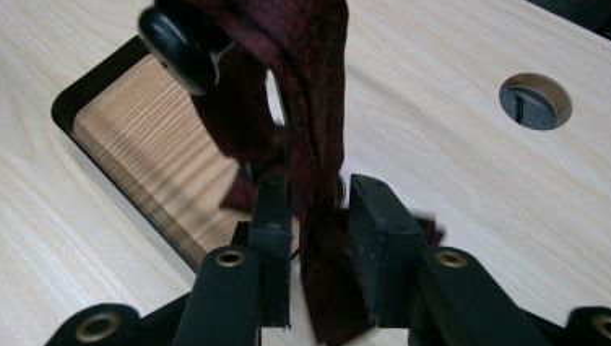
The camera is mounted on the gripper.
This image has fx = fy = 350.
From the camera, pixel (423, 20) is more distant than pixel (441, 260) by 22.5 centimeters.
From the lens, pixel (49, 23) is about 30.9 centimeters away.
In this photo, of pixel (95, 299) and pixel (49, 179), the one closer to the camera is pixel (95, 299).
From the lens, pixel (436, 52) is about 28.3 centimeters away.
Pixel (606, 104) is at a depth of 26.1 centimeters.
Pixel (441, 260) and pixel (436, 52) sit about 25.1 centimeters from each other.
